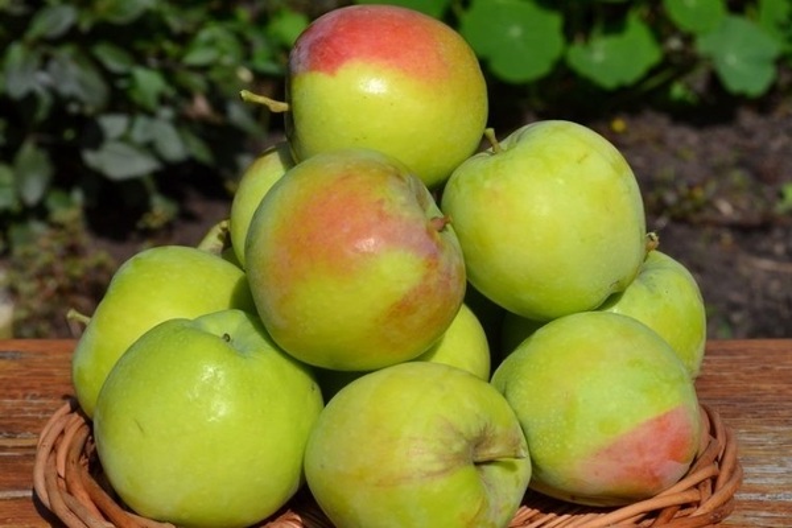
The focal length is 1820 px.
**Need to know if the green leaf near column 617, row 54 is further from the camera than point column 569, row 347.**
Yep

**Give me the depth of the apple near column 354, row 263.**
58.4 centimeters

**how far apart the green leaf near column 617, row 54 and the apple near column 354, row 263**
79.3 centimeters

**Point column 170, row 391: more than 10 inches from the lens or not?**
Yep

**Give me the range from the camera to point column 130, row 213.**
122.0 centimeters

